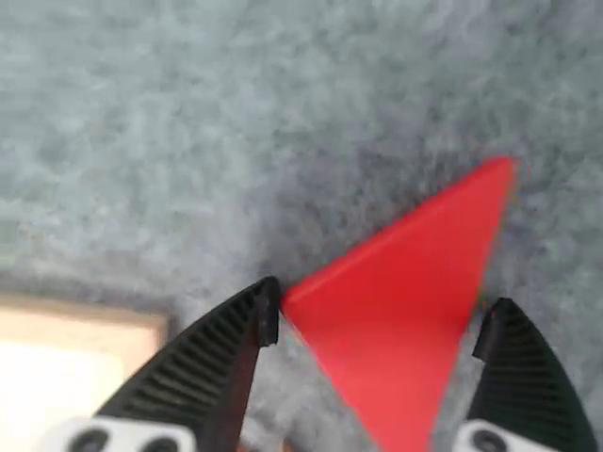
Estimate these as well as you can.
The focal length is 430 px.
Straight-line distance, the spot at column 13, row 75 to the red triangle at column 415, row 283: 11.8 cm.
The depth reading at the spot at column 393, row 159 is 11.0 cm.
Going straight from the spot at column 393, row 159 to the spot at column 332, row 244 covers 2.8 cm.
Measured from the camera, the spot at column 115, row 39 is 10.7 cm away.
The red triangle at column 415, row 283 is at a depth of 11.3 cm.
